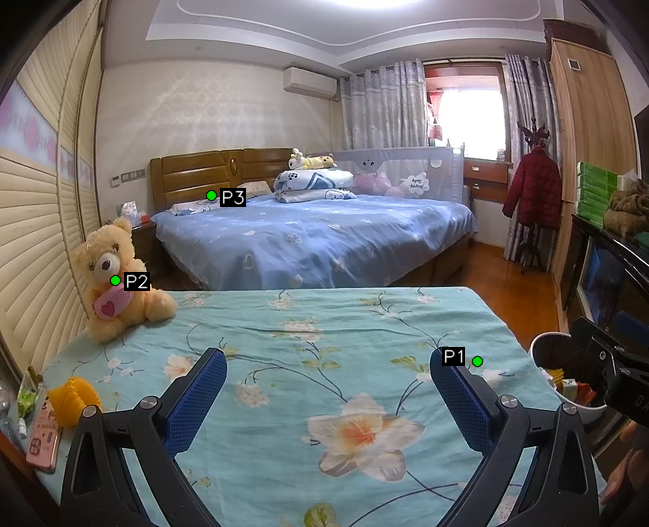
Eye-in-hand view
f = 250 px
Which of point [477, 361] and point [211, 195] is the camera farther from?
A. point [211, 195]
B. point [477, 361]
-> A
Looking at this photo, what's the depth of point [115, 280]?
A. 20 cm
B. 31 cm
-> B
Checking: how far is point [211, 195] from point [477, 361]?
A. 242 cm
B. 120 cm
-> A
